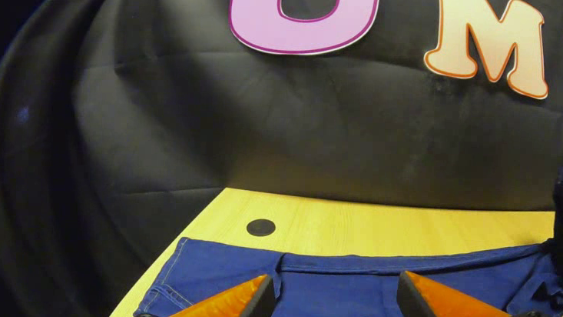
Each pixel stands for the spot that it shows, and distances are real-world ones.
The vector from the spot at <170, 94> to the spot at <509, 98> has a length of 0.679 metres.
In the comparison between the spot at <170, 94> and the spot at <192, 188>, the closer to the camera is the spot at <170, 94>.
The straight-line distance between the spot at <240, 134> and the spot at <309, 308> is 0.370 metres.
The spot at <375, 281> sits 0.287 metres from the camera.
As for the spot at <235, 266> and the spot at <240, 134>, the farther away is the spot at <240, 134>.
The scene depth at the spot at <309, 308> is 0.252 metres.
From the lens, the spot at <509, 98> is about 0.298 metres away.
